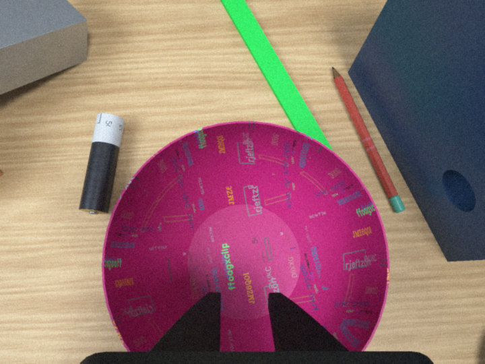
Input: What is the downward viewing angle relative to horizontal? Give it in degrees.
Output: 77
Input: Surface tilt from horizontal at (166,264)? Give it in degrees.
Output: 47
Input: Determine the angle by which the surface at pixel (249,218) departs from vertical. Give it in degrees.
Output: 90
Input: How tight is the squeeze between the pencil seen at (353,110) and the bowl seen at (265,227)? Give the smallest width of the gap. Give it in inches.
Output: 2.0
